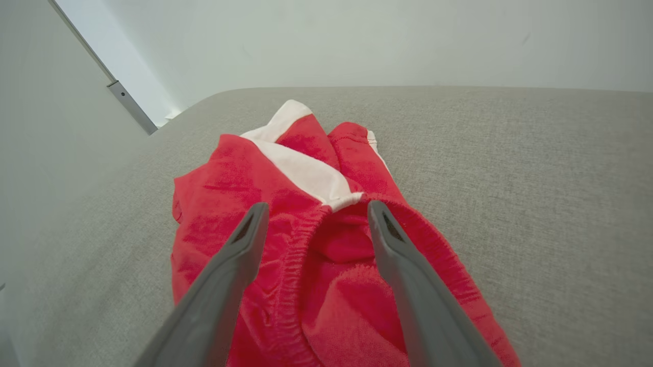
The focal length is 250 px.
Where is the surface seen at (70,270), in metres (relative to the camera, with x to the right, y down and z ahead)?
(-0.275, 0.073, 0.254)

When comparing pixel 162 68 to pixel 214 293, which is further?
pixel 162 68

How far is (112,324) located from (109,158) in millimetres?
957

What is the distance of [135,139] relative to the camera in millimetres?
930

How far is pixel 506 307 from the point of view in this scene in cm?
11.7

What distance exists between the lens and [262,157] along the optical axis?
17.1cm

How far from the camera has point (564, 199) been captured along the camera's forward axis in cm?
14.4

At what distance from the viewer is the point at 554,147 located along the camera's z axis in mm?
174

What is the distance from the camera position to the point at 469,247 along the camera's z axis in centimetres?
14.1

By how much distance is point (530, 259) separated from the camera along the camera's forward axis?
0.419ft

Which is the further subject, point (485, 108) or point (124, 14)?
point (124, 14)

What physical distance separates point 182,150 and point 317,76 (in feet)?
1.15

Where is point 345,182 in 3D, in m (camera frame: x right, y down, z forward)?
(0.013, -0.013, 0.162)

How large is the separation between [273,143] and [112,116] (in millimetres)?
1025

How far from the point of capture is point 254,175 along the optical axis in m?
0.17

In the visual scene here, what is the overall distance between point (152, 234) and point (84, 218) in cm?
16.7

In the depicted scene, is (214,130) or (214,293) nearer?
(214,293)
